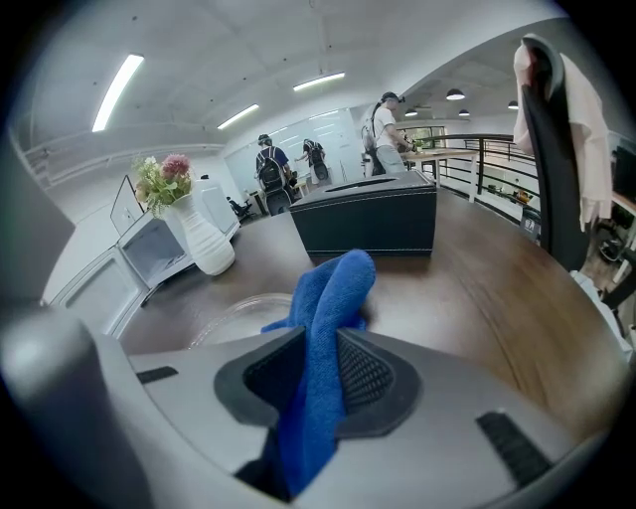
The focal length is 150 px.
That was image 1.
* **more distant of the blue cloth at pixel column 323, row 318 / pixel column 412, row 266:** pixel column 412, row 266
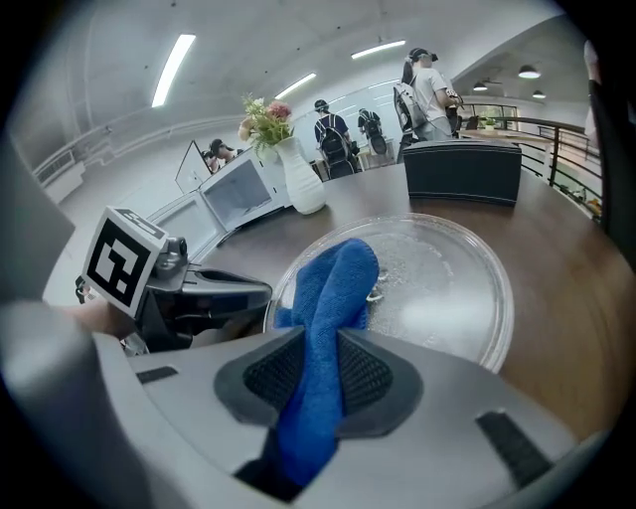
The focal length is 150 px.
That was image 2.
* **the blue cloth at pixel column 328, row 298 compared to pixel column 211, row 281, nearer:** blue cloth at pixel column 328, row 298
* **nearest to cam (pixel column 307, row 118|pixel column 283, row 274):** pixel column 283, row 274
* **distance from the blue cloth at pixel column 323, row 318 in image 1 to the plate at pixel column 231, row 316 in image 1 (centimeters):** 17
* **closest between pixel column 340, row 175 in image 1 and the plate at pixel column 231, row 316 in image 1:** plate at pixel column 231, row 316 in image 1
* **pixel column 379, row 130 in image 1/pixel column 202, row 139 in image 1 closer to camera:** pixel column 379, row 130 in image 1
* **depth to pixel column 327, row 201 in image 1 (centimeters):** 20
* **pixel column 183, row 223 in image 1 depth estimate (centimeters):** 28
